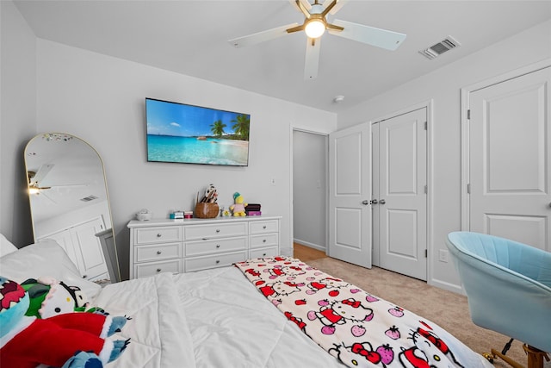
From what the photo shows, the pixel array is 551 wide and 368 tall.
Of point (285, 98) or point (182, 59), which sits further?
point (285, 98)

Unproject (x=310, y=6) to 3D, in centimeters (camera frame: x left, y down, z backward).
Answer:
(-22, -113, -147)

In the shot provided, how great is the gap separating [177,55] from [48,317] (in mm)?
2519

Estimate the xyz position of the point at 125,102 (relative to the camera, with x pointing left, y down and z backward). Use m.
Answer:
(1.65, -0.90, -2.54)

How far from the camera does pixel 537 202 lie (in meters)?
2.02

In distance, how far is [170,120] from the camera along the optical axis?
8.71 ft

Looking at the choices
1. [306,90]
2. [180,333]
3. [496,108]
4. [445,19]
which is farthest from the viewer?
[306,90]

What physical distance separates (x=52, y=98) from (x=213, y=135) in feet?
5.11

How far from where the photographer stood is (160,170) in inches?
107

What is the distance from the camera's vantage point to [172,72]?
110 inches

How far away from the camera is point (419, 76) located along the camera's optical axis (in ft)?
9.39

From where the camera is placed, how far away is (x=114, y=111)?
2484mm

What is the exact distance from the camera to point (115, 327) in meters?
0.82

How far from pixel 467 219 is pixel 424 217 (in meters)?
0.44

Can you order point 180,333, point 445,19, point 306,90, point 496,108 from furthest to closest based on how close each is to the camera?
point 306,90 → point 496,108 → point 445,19 → point 180,333

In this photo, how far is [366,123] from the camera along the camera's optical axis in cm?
339

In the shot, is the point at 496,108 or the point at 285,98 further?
the point at 285,98

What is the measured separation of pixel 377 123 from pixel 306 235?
2542 mm

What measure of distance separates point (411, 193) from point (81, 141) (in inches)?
147

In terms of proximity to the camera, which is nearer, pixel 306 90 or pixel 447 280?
pixel 447 280

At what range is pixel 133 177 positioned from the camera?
2561 mm

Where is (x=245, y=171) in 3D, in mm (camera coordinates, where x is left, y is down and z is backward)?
(418, -182, -3248)

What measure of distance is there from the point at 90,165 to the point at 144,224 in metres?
0.78
